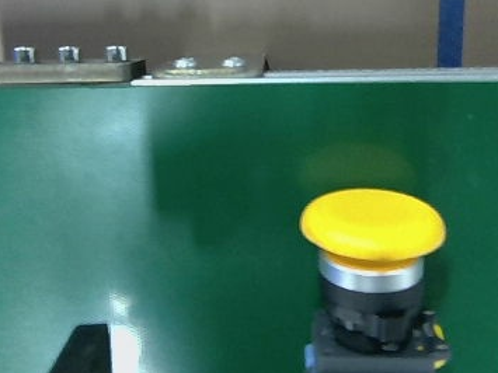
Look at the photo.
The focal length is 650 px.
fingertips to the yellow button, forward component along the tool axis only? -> 2.9 cm
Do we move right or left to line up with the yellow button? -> right
